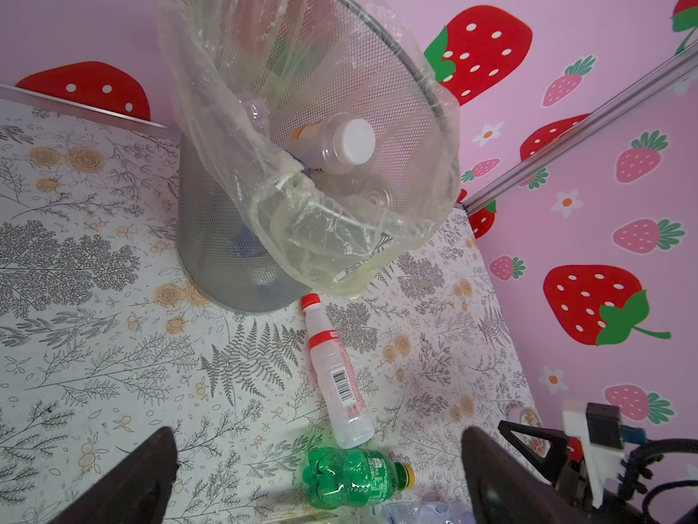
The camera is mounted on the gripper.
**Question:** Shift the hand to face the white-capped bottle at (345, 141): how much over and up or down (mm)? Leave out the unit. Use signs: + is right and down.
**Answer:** (27, -69)

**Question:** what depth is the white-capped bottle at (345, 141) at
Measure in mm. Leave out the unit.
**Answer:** 287

